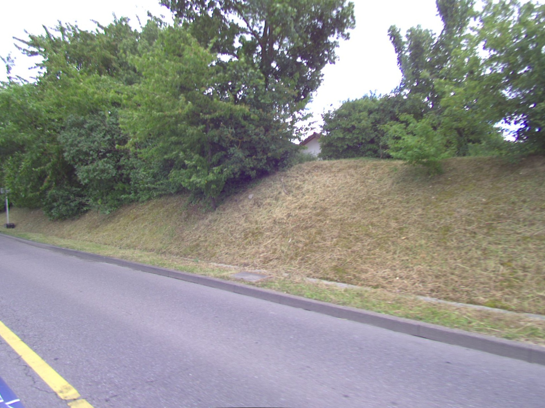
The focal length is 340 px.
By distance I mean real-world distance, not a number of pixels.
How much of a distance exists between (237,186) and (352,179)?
12.2ft

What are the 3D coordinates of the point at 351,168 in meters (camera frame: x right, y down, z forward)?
(2.27, -1.01, 10.03)

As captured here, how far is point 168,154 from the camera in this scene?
11.3m

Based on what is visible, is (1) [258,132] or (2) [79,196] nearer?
(1) [258,132]

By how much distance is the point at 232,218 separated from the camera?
9.86 metres

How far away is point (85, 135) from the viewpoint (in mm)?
14182

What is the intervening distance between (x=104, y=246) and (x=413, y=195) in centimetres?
972

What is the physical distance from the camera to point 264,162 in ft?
34.2

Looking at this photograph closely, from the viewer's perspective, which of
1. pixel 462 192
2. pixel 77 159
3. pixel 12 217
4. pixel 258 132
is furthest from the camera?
pixel 12 217

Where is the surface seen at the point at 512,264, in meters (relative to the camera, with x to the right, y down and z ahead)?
(3.65, 0.90, 5.39)

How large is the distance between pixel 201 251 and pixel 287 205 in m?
2.64

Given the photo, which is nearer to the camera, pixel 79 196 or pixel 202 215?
pixel 202 215

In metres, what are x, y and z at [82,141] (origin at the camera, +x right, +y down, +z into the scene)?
(-7.94, -2.56, 13.83)

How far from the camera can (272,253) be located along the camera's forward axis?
307 inches

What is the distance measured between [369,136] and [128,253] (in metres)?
7.83

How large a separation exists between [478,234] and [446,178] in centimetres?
220

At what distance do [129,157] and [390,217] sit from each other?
1217 centimetres

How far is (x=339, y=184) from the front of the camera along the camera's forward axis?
31.3 ft

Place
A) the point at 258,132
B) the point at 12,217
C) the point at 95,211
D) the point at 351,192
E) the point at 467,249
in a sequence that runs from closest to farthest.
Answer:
1. the point at 467,249
2. the point at 351,192
3. the point at 258,132
4. the point at 95,211
5. the point at 12,217

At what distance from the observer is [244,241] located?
8.79 metres

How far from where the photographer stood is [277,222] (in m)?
8.88

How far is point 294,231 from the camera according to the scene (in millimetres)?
8298

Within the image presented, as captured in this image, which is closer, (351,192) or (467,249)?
(467,249)
